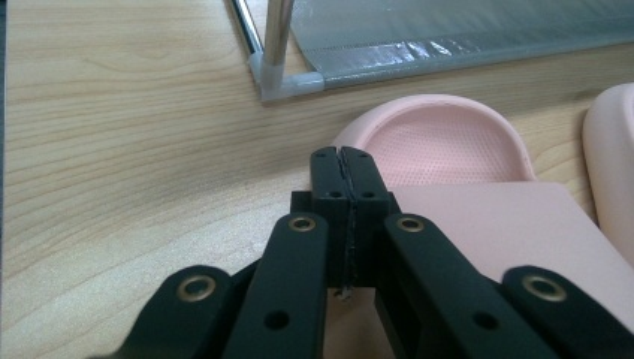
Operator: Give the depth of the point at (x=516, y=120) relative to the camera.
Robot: 20.9 centimeters
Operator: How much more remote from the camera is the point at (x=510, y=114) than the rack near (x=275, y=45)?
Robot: 6.8 centimeters
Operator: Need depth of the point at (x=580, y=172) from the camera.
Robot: 20.0 centimeters
